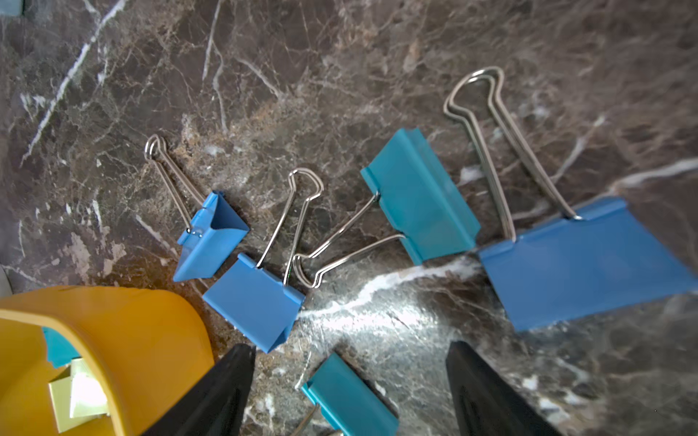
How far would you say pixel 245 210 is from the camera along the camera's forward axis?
15.6cm

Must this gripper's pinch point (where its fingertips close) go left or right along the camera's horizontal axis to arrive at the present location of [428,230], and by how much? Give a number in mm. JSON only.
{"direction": "right", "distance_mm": 34}

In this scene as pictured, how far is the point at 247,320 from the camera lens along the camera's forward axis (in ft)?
0.45

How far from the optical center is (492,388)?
70mm

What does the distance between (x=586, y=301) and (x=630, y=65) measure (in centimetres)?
7.9

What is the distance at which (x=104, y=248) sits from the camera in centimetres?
21.9

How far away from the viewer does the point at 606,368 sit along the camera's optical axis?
0.333ft

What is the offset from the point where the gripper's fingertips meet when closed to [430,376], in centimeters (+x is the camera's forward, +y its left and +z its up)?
(3.4, -4.4, -2.7)

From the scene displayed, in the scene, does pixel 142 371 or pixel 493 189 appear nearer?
pixel 493 189

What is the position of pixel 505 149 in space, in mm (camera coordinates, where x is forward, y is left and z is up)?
(103, -67, 27)

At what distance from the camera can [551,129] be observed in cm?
9.6

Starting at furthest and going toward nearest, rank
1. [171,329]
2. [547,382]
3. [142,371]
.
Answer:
[171,329] > [142,371] > [547,382]

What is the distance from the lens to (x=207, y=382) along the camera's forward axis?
0.07 meters

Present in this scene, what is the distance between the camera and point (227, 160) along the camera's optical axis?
0.15 meters

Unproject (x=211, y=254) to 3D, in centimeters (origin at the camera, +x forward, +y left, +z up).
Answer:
(15.1, 8.3, -2.1)

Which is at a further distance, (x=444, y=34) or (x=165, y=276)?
(x=165, y=276)

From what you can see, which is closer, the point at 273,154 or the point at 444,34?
the point at 444,34

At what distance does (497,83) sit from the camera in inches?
3.96

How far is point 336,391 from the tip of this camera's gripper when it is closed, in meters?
0.05

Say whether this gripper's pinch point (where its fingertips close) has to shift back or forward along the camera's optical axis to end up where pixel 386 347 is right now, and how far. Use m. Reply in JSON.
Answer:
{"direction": "forward", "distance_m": 0.040}

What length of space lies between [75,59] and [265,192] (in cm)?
20.4

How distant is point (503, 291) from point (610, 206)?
0.05 metres

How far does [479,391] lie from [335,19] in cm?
15.4

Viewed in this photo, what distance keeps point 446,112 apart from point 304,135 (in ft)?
0.24

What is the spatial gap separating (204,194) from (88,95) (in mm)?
138

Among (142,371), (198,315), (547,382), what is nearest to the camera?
(547,382)

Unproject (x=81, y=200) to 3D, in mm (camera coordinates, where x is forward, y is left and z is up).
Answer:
(220, 238, 15)
